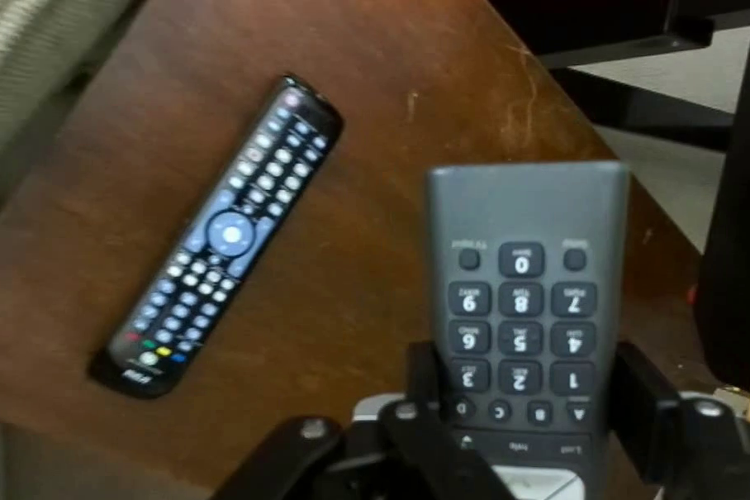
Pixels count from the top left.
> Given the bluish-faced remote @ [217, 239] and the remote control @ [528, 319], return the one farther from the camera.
the bluish-faced remote
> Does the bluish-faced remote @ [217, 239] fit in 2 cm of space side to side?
no
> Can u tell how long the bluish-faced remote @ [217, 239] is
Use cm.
21.3 cm
